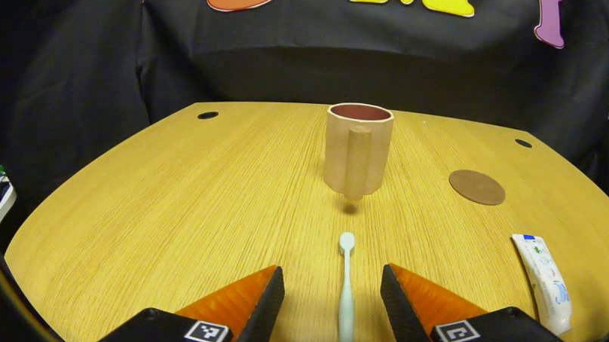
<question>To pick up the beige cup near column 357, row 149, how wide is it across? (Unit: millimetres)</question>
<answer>67 millimetres or so.</answer>
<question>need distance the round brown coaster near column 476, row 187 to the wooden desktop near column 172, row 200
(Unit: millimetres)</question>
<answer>roughly 395 millimetres</answer>
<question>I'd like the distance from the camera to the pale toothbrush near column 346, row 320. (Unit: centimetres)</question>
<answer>Estimated at 13.6 centimetres.</answer>
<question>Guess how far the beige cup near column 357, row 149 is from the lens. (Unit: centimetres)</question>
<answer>I'd estimate 20.4 centimetres.</answer>
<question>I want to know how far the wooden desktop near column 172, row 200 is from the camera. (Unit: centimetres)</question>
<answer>23.7 centimetres from the camera.</answer>
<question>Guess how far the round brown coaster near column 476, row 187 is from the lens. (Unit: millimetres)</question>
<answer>Its depth is about 297 millimetres.</answer>
